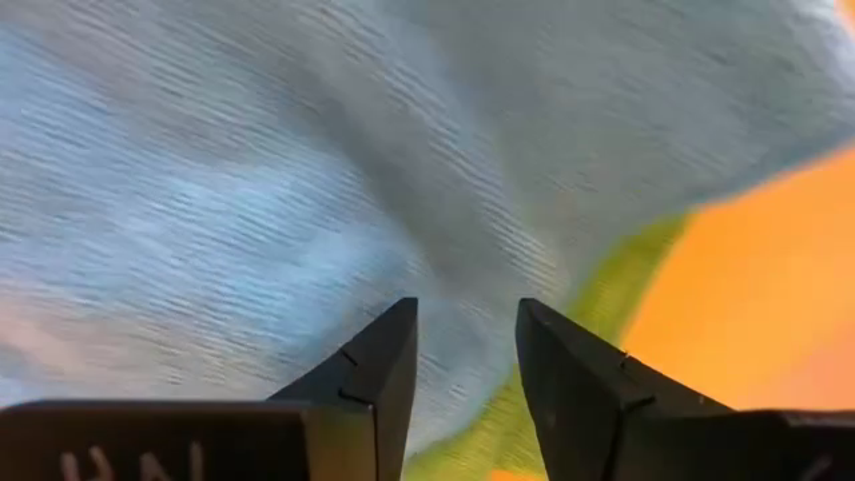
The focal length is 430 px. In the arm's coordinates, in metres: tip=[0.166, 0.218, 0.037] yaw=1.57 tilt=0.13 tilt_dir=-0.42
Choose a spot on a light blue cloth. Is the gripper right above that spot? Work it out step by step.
Light blue cloth: at (267, 174)
Where the gripper would land: (470, 293)
Gap right in the image: about -0.047 m
Gap up in the image: about 0.037 m
Image right, in the arm's axes = (cos(yaw), sin(yaw)) = (cos(1.57), sin(1.57)) = (0.001, 1.000)
Image up, in the arm's axes = (-sin(yaw), cos(yaw)) = (-1.000, 0.001)
Move = gap right * image right + gap up * image up = -0.047 * (0.001, 1.000) + 0.037 * (-1.000, 0.001) = (-0.037, -0.047) m
Goal = tip + move = (0.166, 0.218) + (-0.037, -0.047) = (0.129, 0.171) m
Distance to move = sqrt((-0.037)^2 + (-0.047)^2) = 0.060 m
Lined up (within 0.02 m)? 0.060 >= 0.02, so no
